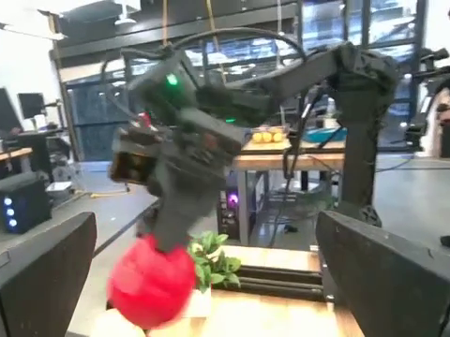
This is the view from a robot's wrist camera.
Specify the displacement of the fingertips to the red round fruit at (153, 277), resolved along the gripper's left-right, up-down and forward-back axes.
About 3.0 cm left, 7.8 cm down and 6.7 cm forward.

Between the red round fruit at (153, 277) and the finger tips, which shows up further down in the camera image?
The red round fruit at (153, 277) is further down in the camera image.

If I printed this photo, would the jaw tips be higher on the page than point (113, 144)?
No.

